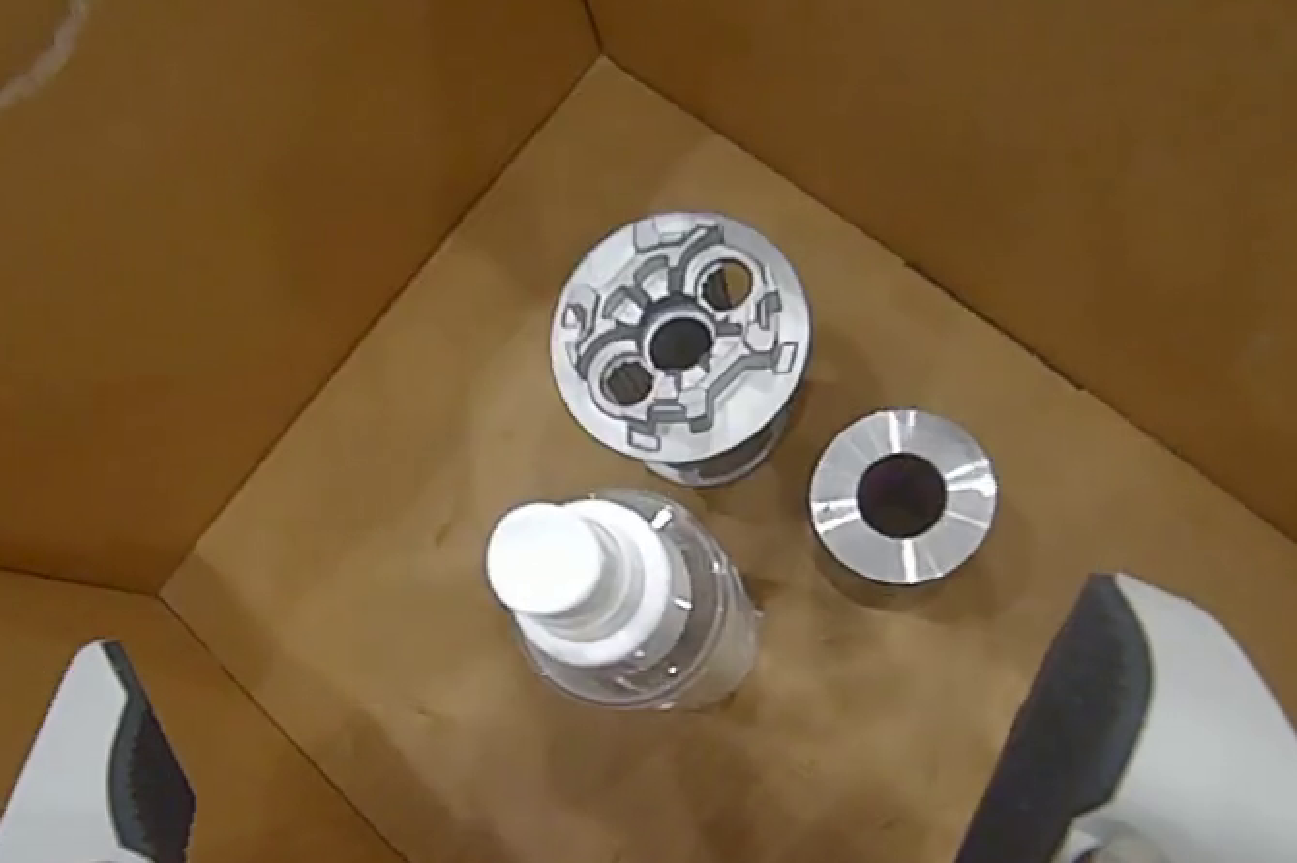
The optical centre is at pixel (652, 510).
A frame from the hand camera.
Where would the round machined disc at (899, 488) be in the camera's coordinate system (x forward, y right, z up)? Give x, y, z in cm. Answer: (21.9, 6.2, 1.5)
